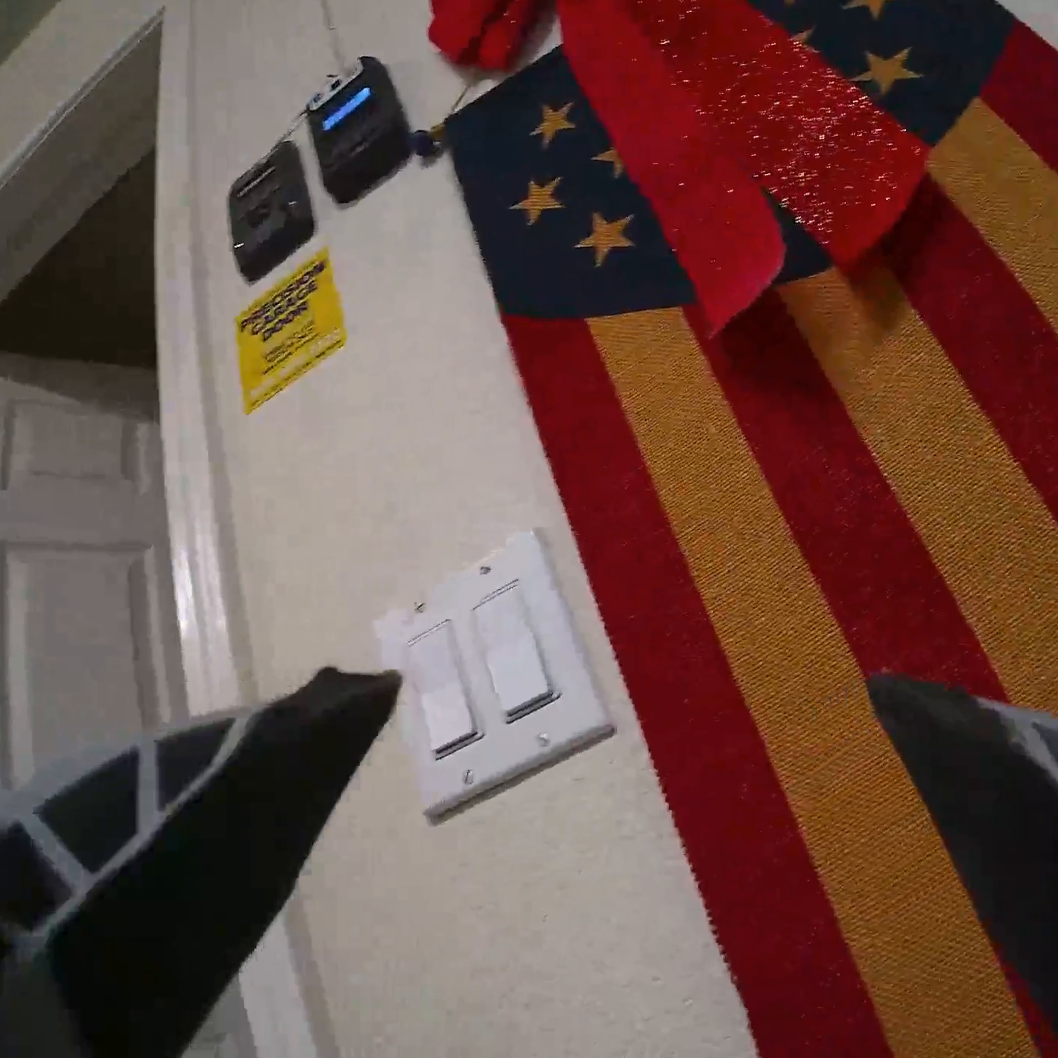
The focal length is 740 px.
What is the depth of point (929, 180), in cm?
36.1
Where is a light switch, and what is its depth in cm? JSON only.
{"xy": [508, 642], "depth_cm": 37.6}
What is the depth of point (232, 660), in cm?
44.4
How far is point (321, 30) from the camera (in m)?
0.68
